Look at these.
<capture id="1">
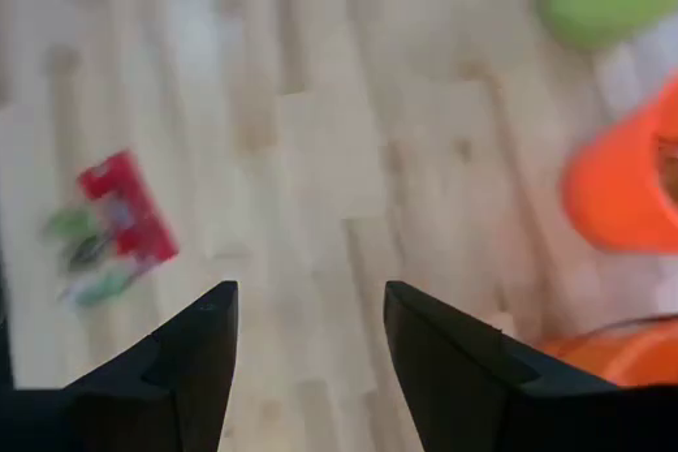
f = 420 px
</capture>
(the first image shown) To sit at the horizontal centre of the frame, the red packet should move right.
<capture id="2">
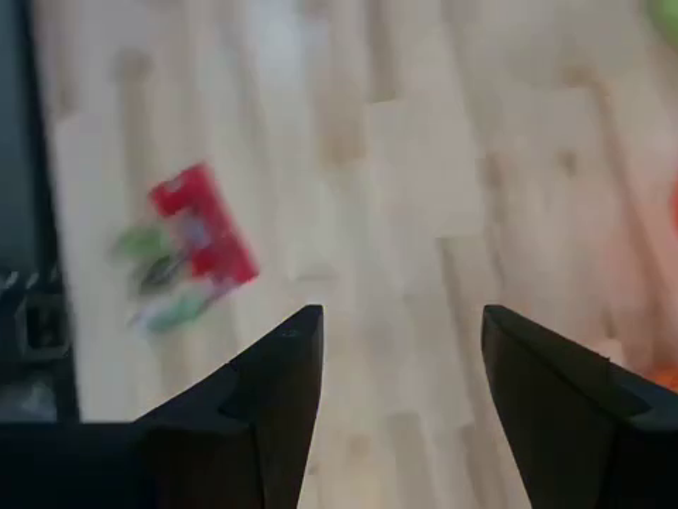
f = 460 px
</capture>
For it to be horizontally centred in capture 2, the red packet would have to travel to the right.
